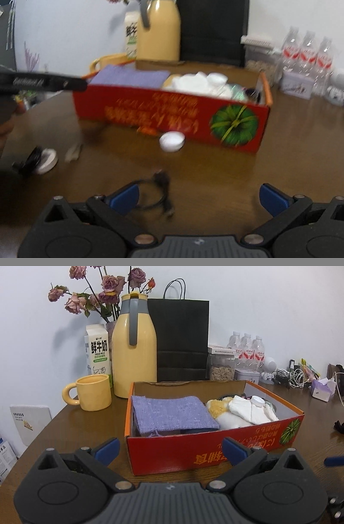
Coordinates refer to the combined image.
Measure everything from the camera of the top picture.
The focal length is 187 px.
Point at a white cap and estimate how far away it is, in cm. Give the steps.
Pixel: (172, 141)
Edge pixels: (158, 142), (185, 142)
Apparent size = 185 - 158 = 27 px
Real size ≈ 3.4 cm
Distance = focal length × real size / apparent size = 187 × 3.4 / 27 = 23.5 cm
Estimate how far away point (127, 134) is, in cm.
26.2
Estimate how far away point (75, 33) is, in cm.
84.4
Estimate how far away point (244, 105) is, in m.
0.21
